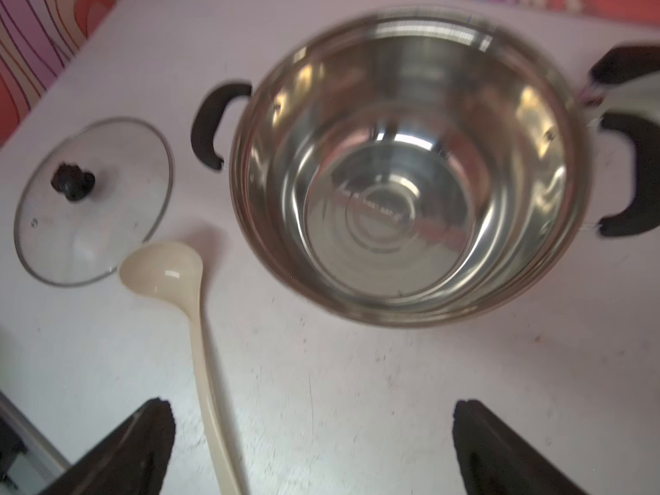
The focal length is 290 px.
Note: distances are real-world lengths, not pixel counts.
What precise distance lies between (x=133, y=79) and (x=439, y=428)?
62.7 cm

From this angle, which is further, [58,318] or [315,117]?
[58,318]

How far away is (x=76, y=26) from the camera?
0.542 m

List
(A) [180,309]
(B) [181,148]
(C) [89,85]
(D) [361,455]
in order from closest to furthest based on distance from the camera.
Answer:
(D) [361,455] < (A) [180,309] < (B) [181,148] < (C) [89,85]

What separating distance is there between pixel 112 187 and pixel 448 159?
0.447 m

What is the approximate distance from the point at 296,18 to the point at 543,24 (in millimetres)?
346

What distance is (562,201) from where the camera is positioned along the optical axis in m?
0.204

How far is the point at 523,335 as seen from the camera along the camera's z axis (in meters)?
0.281

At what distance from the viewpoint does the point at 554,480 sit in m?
0.067

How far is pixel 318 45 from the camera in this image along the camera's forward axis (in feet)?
0.914

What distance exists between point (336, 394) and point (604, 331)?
0.820ft

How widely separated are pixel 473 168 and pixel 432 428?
233mm

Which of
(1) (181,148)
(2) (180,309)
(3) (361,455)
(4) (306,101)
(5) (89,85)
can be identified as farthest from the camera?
(5) (89,85)

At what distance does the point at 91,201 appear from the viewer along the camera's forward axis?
0.403 metres

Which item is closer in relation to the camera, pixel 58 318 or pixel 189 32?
pixel 58 318

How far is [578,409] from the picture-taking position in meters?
0.257

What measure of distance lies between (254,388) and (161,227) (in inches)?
8.91

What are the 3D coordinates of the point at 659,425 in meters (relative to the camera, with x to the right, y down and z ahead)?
(0.266, 0.134, 0.248)

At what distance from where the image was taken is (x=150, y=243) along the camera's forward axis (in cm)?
36.1

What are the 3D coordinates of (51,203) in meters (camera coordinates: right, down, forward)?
(-0.409, -0.061, 0.413)

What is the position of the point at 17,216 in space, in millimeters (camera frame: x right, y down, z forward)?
(-463, -43, 414)

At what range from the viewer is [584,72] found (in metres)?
0.366
